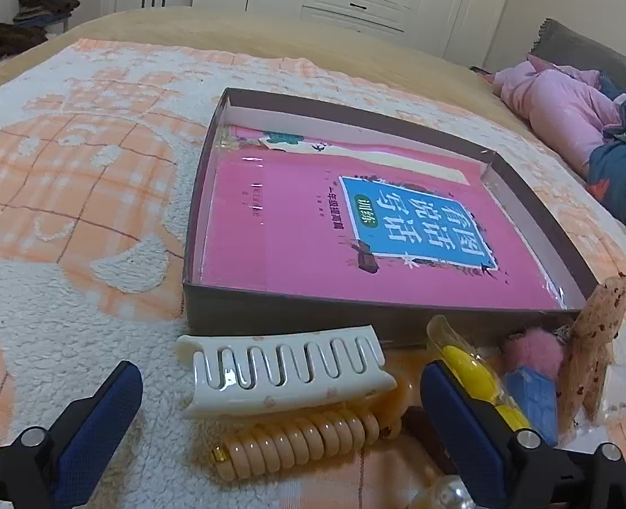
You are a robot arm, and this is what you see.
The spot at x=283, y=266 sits 18.9 cm from the camera.
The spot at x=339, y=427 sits 11.4 cm from the camera.
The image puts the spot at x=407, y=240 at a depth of 23.4 cm.
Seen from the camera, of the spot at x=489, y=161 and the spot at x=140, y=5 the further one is the spot at x=140, y=5.
